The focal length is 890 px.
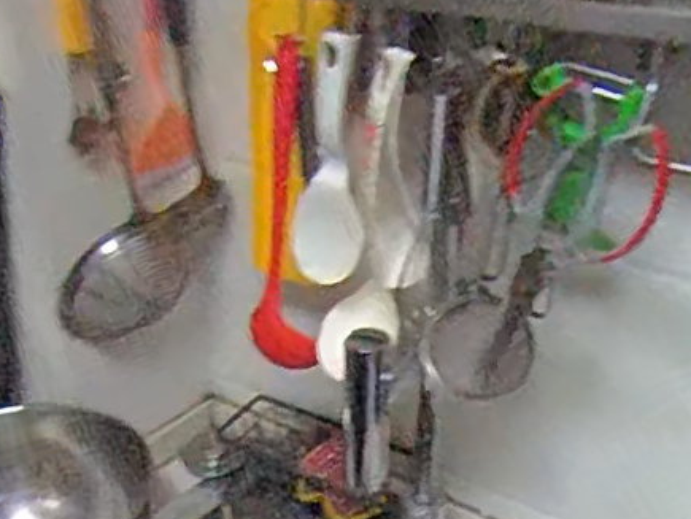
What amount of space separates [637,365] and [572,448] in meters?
0.13

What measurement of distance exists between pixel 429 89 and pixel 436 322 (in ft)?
0.63

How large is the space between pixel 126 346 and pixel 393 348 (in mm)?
459

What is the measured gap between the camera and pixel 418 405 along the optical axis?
812 mm

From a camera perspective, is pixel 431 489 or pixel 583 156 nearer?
pixel 583 156

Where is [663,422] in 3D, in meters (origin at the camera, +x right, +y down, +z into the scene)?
(0.317, 0.164, 0.894)

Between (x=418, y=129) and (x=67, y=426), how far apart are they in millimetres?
567

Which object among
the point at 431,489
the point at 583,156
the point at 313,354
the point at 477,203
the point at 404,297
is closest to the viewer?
the point at 583,156

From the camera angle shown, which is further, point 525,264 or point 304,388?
point 304,388

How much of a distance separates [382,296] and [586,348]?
234mm

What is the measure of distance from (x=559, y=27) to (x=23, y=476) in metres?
0.73

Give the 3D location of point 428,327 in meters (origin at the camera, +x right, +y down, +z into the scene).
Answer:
(0.069, 0.058, 0.753)

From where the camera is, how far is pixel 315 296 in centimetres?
81.0

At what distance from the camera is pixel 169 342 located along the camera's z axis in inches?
43.33

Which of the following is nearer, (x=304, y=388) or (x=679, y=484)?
(x=679, y=484)

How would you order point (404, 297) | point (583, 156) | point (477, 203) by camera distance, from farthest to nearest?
point (404, 297), point (477, 203), point (583, 156)

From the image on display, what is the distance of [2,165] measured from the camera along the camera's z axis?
95.7 centimetres

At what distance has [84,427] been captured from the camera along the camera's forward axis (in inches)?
39.51

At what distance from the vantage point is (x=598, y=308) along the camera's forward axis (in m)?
0.85

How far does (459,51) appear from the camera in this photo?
65.7cm

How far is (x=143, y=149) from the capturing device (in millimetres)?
1014

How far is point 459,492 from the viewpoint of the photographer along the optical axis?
39.32 inches

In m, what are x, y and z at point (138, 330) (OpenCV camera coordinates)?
(-0.251, 0.087, 1.075)
